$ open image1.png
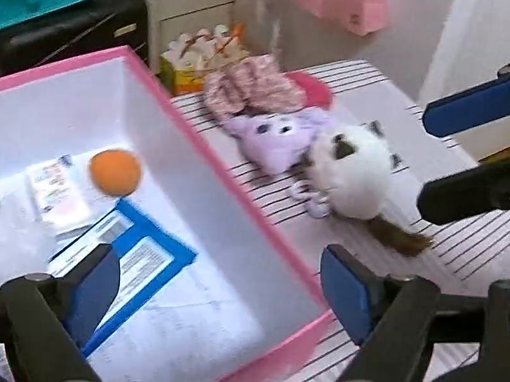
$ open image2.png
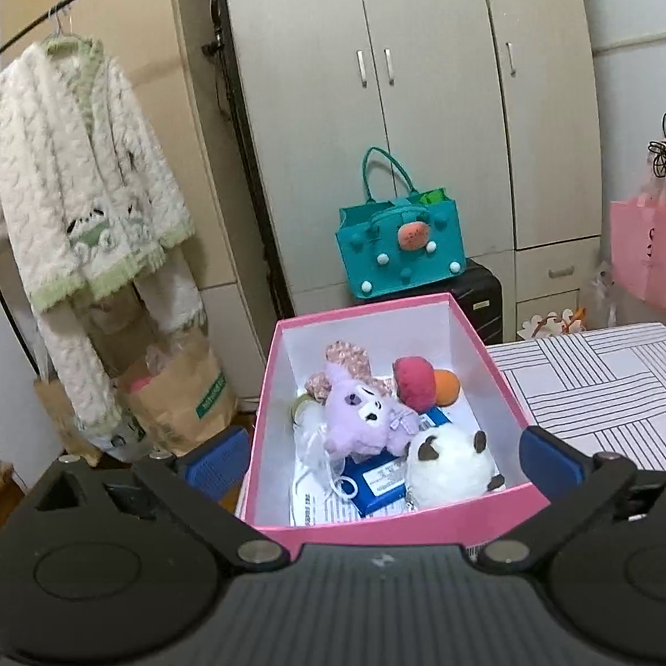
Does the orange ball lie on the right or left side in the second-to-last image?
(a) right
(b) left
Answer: (b)
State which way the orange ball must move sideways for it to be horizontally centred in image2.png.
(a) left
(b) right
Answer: (a)
